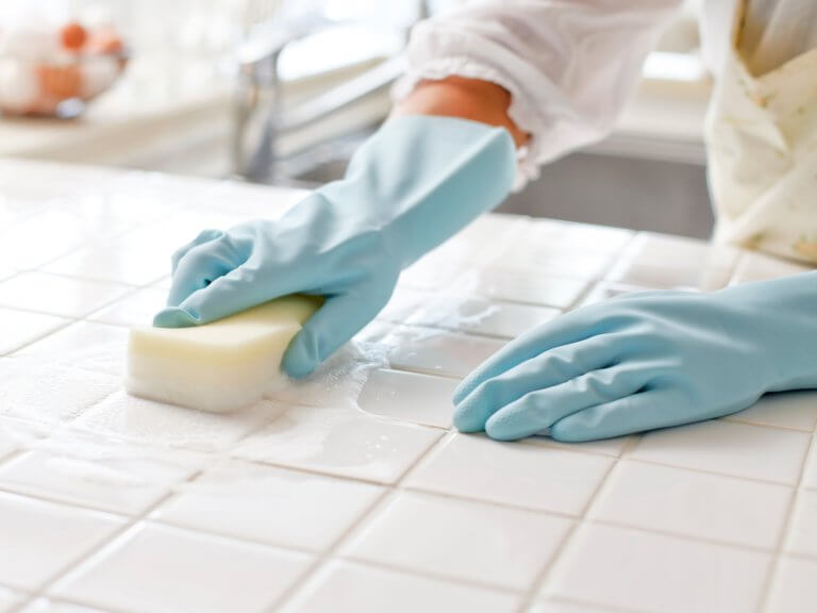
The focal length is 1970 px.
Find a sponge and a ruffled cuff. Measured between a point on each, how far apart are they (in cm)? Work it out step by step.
Sponge: at (217, 357), depth ≈ 106.0 cm
Ruffled cuff: at (490, 77), depth ≈ 131.0 cm
Gap in the image plane ≈ 25.1 cm
Depth gap = 131.0 − 106.0 = 25.0 cm
Total distance = √(gap in the image plane² + depth gap²) = √(25.1² + 25.0²) = 35.4 cm
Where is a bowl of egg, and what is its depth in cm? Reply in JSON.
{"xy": [38, 68], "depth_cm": 186.9}
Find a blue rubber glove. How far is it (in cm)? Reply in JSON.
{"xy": [348, 233], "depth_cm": 118.0}
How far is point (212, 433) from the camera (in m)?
1.04
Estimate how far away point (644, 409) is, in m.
1.04
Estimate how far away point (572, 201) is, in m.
2.25
